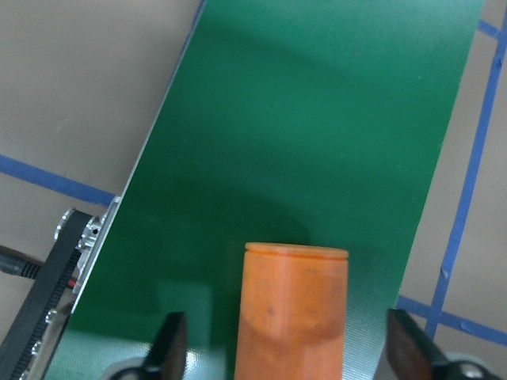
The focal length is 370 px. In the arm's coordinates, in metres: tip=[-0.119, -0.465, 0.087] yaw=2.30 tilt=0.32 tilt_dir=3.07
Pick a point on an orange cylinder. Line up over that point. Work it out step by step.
Orange cylinder: pixel (295, 284)
Spot straight below the gripper: (284, 323)
Offset right in the picture ≈ 0.001 m
Offset up in the picture ≈ 0.018 m
Picture right, in the arm's axes = (cos(yaw), sin(yaw)) = (cos(2.30), sin(2.30)) = (-0.666, 0.746)
Picture up, in the arm's axes = (-sin(yaw), cos(yaw)) = (-0.746, -0.666)
Move = offset right × picture right + offset up × picture up = 0.001 × (-0.666, 0.746) + 0.018 × (-0.746, -0.666) = (-0.014, -0.011) m
New position = tip + move = (-0.119, -0.465) + (-0.014, -0.011) = (-0.133, -0.476) m
Length of the move = √((-0.014)² + (-0.011)²) = 0.018 m
Lined up before the move (within 0.02 m)? 0.018 < 0.02, so yes
